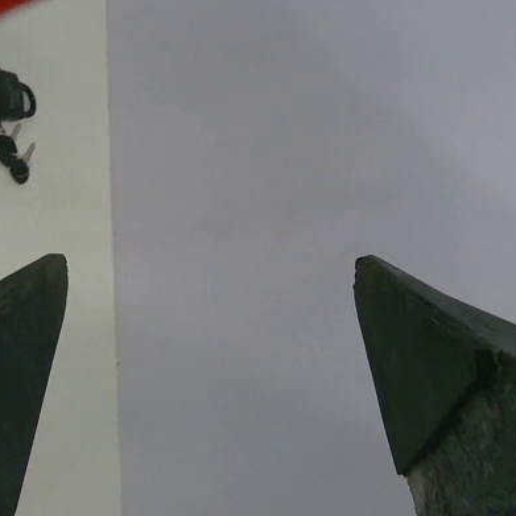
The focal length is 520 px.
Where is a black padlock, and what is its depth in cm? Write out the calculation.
Pixel: (5, 99)
Endpoints: (5, 70), (5, 120)
Apparent span = 120 - 70 = 50 px
Real span ≈ 5.4 cm
Depth = focal length * real span / apparent span = 520 * 5.4 / 50 = 56.2 cm
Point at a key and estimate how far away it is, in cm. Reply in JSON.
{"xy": [20, 166], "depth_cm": 57.7}
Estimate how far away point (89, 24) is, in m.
0.787
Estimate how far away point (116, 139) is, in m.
0.796
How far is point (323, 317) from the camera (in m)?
0.648
